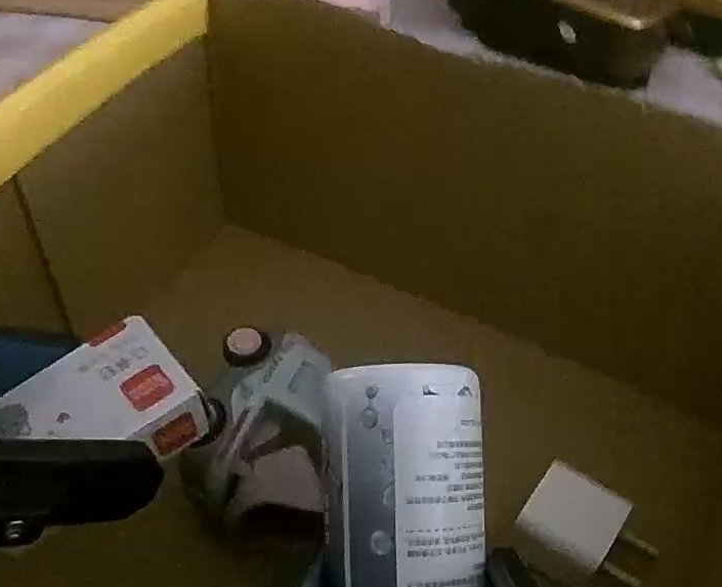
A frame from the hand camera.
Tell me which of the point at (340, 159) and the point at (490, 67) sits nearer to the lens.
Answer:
the point at (490, 67)
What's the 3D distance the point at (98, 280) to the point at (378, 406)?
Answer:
17.1 centimetres
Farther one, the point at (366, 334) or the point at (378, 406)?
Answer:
the point at (366, 334)
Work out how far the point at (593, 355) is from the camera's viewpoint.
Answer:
27.6 centimetres
